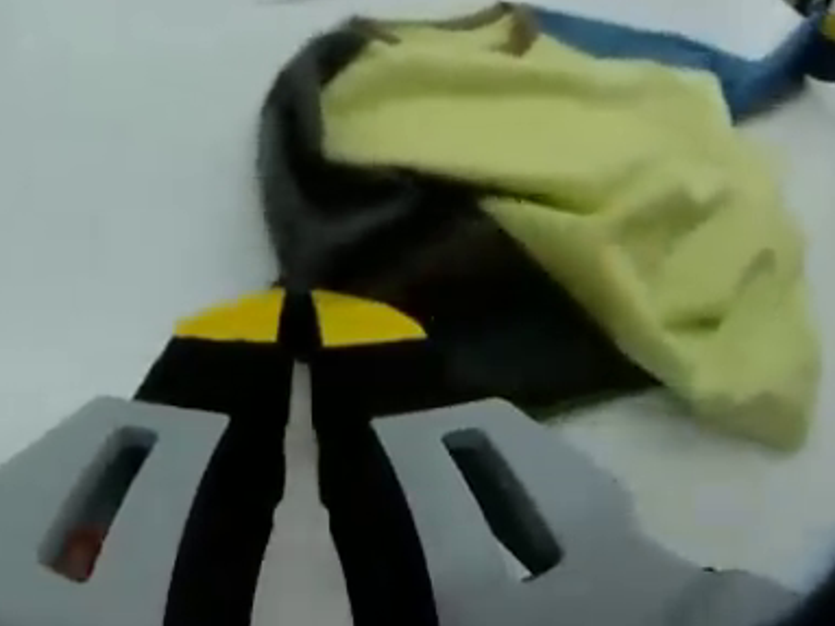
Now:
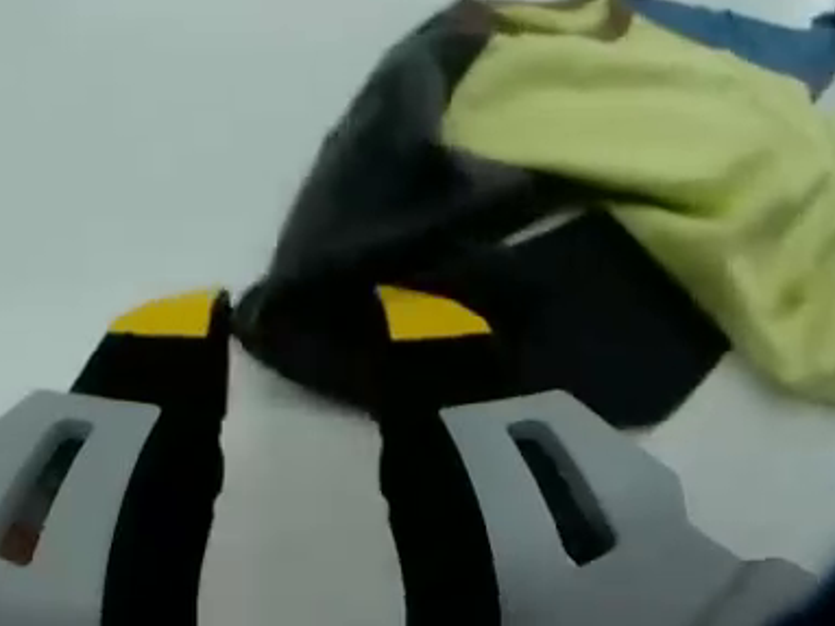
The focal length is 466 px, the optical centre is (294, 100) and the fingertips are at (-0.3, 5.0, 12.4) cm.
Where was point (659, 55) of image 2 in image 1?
[558, 72]
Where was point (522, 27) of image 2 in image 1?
[413, 44]
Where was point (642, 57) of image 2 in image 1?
[540, 74]
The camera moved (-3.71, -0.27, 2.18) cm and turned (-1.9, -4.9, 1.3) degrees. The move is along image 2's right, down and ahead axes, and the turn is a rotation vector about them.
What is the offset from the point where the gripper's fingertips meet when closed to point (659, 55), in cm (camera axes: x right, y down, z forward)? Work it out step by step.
In image 1: (558, 72)
Lens distortion: too large to triangulate
Depth ≈ 22.1 cm
Right of the camera ≈ 22.5 cm
Down from the camera ≈ -2.8 cm
From the fingertips = (right, down, depth) - fingertips = (22.5, -2.8, 22.1) - (-0.3, 5.0, 12.4) = (22.8, -7.8, 9.7) cm
Between the fingers? no
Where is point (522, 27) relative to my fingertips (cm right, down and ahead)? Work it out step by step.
In image 1: (413, 44)
Lens distortion: too large to triangulate
Depth ≈ 25.3 cm
Right of the camera ≈ 13.6 cm
Down from the camera ≈ -4.4 cm
From the fingertips = (right, down, depth) - fingertips = (13.6, -4.4, 25.3) - (-0.3, 5.0, 12.4) = (13.9, -9.4, 12.9) cm
Between the fingers? no
